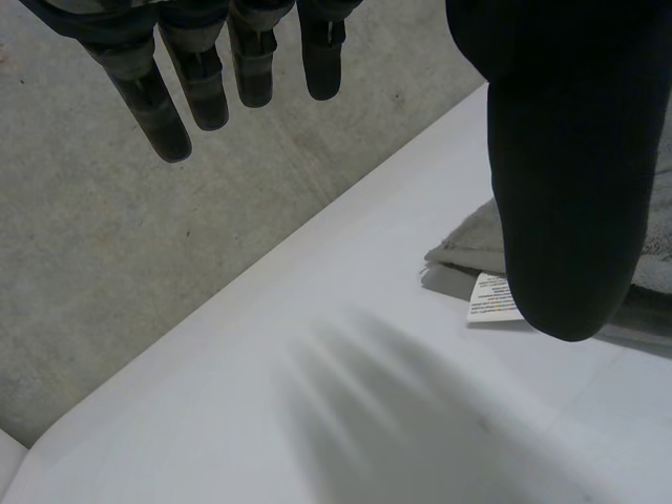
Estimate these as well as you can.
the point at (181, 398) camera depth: 429 millimetres.
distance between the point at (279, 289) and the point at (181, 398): 167 millimetres.
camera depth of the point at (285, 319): 443 millimetres.
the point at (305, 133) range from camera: 667 millimetres.
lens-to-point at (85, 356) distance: 594 millimetres.
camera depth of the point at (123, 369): 607 millimetres.
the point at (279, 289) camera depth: 518 millimetres.
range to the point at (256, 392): 362 millimetres.
